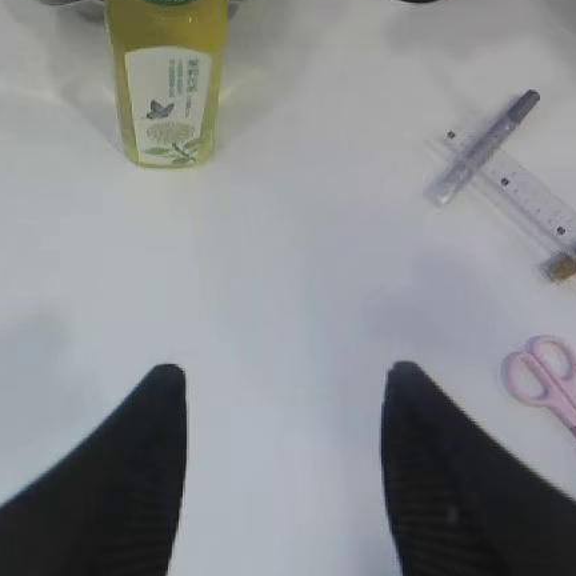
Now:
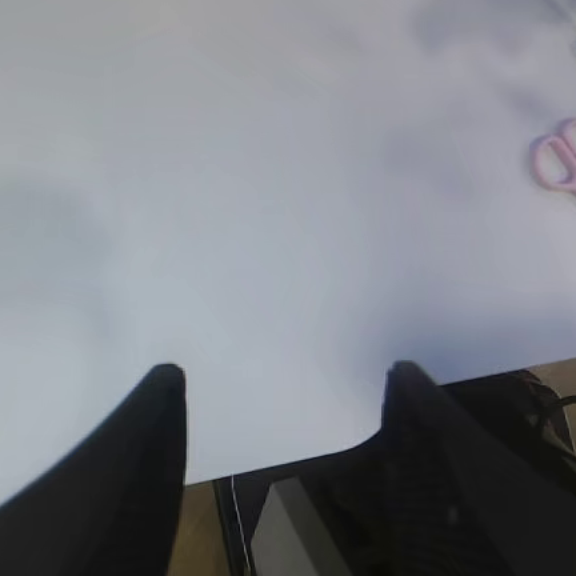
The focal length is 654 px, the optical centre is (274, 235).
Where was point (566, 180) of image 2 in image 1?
[542, 396]
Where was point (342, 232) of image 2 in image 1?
[326, 446]
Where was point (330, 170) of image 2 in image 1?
[314, 381]
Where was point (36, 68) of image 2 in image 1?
[38, 283]
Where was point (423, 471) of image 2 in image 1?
on the gripper
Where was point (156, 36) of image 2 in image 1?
[153, 254]
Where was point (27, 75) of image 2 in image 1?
[29, 289]
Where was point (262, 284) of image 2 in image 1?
[245, 502]
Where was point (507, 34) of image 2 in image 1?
[473, 257]
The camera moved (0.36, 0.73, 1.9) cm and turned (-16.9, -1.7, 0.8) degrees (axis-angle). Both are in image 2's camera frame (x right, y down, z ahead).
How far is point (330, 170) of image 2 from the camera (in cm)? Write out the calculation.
Match in image 1: (314, 381)
Lens distortion: small
With the camera's turn undone = (314, 381) rotated by (16.9, 1.7, -0.8) degrees = (333, 185)
Shift in y = 185 - 170 = 15 px
Pixels from centre = 185 - 235 = -50 px
Depth = (focal length * move down - pixels from centre * move ahead) / shift = (654 * 0.73 - (-50) * 1.9) / 15 = (477.42 - (-95)) / 15 = 572.42 / 15 = 38.2 cm
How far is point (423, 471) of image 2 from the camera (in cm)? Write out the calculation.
Match in image 1: it moves with the camera, so can't triangulate
Estimated depth: about 9.4 cm
